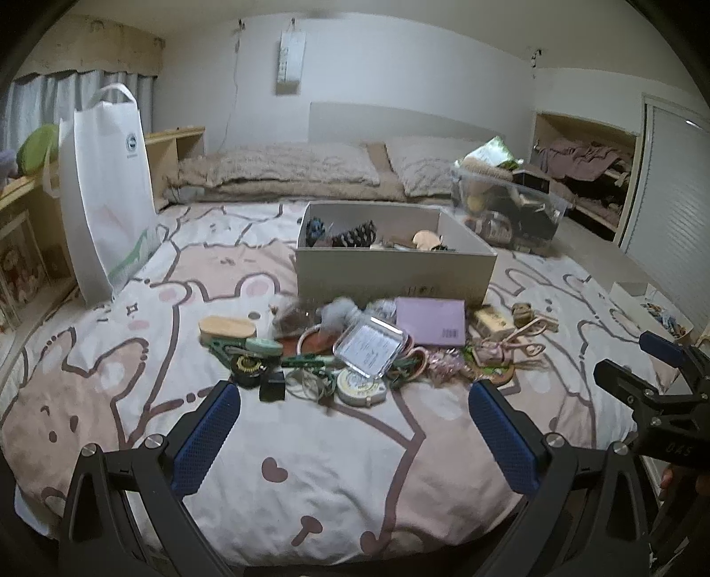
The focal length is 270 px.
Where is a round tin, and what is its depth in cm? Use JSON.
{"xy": [360, 386], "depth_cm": 30.2}
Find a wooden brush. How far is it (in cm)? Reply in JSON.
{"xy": [226, 329], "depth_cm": 34.8}
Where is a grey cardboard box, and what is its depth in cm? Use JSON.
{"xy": [395, 270], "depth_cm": 38.3}
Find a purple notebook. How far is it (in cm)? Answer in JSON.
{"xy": [431, 320], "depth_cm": 35.7}
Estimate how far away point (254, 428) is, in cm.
25.2
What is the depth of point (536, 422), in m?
0.26
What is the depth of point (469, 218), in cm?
72.2
